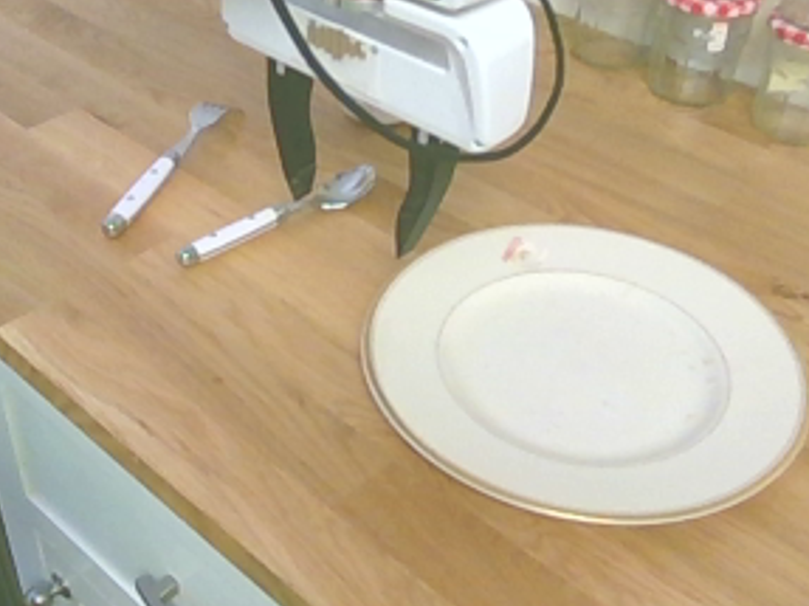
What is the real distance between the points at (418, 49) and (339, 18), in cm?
5.4
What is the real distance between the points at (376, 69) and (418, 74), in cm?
2.9
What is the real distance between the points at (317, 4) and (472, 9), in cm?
10.7
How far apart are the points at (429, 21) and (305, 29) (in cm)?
9.6
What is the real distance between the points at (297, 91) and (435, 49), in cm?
11.8
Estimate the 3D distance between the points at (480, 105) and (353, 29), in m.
0.088
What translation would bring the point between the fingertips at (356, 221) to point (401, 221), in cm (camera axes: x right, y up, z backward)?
2.5, -0.3, 4.5
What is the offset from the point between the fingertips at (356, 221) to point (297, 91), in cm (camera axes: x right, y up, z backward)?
-3.5, 7.4, 3.4
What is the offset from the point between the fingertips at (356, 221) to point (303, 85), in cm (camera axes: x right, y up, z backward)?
-3.2, 7.7, 3.4
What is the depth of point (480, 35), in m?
0.525
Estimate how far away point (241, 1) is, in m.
0.639
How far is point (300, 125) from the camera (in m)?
0.667
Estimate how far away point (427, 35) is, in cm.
55.8
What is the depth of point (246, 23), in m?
0.644
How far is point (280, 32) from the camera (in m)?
0.628
